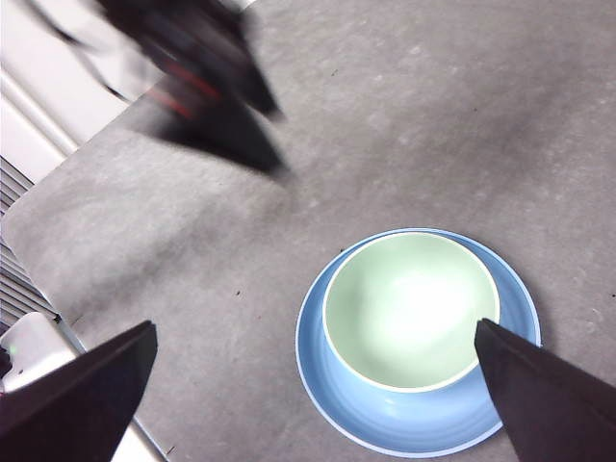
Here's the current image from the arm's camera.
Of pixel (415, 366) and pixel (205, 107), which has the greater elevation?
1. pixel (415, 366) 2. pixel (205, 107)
2.
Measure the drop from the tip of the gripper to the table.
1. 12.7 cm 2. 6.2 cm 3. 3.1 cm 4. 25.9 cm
4.
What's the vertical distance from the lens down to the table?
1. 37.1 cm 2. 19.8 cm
1.
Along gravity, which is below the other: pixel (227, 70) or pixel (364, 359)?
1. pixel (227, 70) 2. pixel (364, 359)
2.
